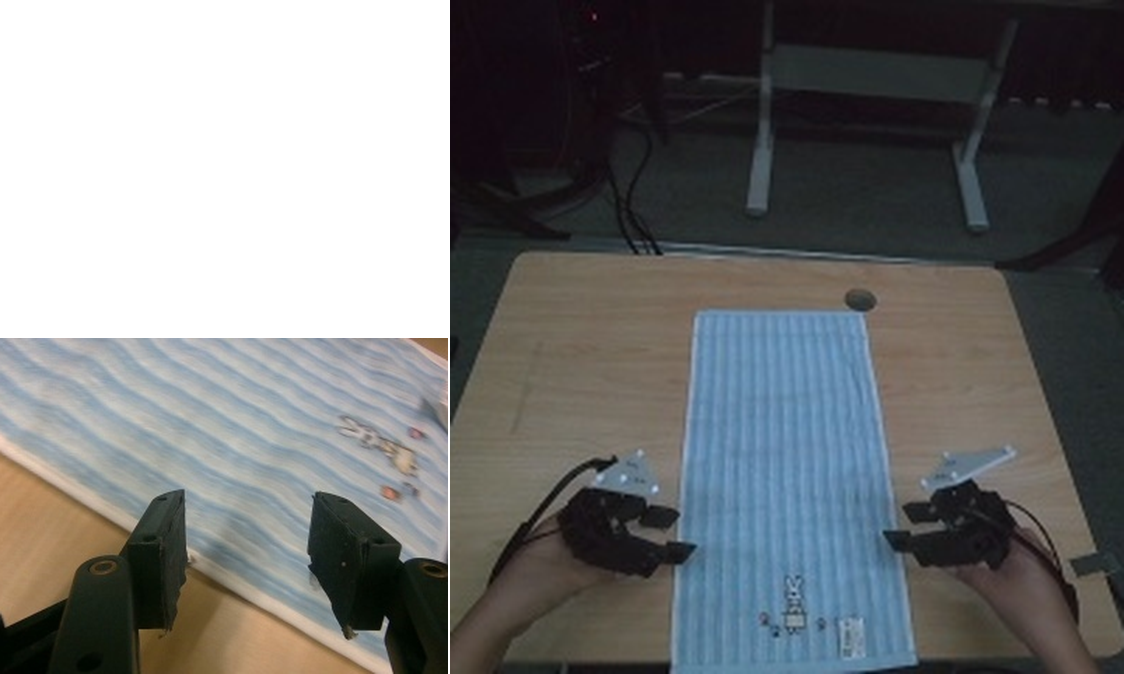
From where this photo was taken, how far away is the surface at (360, 468)? Reply in plain English. The z-distance from the camera to the surface at (360, 468) is 0.199 m.
Nearer to camera: the surface at (244, 519), or the surface at (424, 352)? Reply in plain English. For the surface at (244, 519) versus the surface at (424, 352), closer to the camera is the surface at (244, 519).
Out of the surface at (406, 377) and the towel at (240, 443), which one is the farther away? Reply in plain English. Of the pair the surface at (406, 377) and the towel at (240, 443), the one farther out is the surface at (406, 377).
Please determine whether the surface at (309, 387) is closer to the camera than the surface at (248, 544). No
Not the pixel distance, the real one: how far is the towel at (240, 443) from the surface at (209, 385)? Reply in plain English. Going straight from the towel at (240, 443) to the surface at (209, 385) covers 0.046 m.
Distance of the surface at (209, 385) from the lens? Reply in plain English. The z-distance from the camera to the surface at (209, 385) is 0.197 m.
